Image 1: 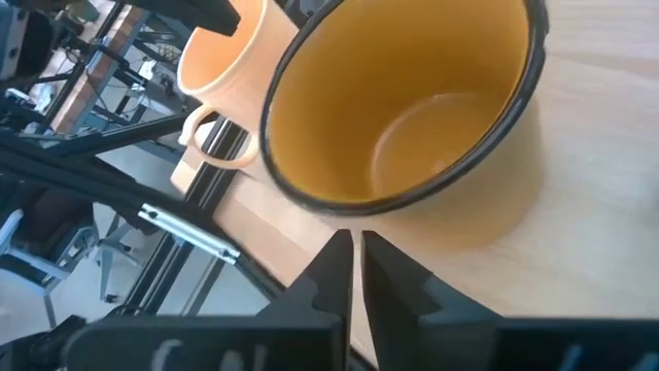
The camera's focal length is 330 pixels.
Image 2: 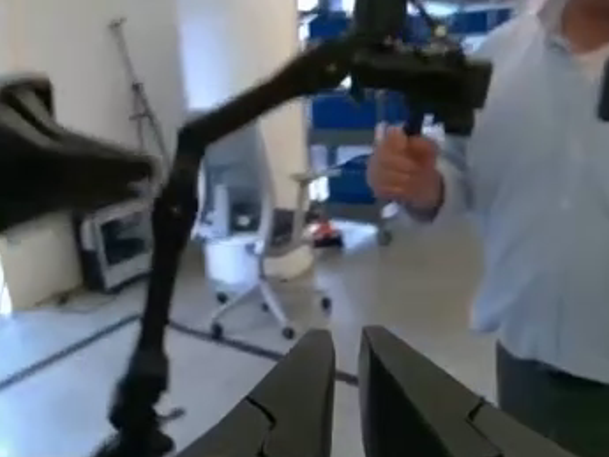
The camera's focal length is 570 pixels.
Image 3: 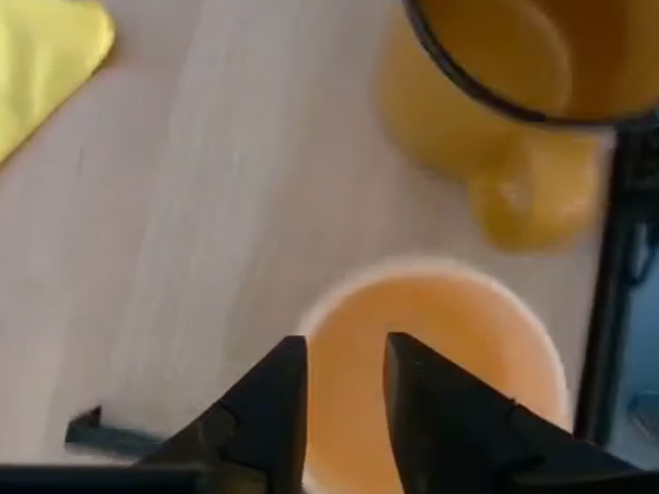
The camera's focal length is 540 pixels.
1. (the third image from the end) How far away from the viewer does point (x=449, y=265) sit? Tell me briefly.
The depth is 18.2 centimetres.
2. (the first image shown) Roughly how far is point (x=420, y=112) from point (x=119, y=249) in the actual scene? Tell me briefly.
Approximately 266.3 centimetres.
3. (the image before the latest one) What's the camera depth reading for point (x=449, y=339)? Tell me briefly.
The depth is 209.6 centimetres.
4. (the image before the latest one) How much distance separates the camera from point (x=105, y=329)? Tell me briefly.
Its depth is about 232.2 centimetres.
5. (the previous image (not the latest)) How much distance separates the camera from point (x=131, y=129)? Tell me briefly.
The camera is 268.8 centimetres from point (x=131, y=129).
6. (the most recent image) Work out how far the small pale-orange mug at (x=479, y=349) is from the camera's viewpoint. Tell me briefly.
Depth: 18.8 centimetres.
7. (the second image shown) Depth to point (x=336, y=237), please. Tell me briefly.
Approximately 295.3 centimetres.
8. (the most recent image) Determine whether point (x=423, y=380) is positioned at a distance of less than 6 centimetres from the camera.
No.
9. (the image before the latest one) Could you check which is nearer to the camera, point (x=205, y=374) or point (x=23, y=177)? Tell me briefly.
It's point (x=23, y=177).
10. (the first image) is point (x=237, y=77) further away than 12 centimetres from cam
Yes.
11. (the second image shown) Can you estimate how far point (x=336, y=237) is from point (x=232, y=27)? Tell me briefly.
118.8 centimetres
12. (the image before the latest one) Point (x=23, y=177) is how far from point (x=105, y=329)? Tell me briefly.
That's roughly 220.7 centimetres.
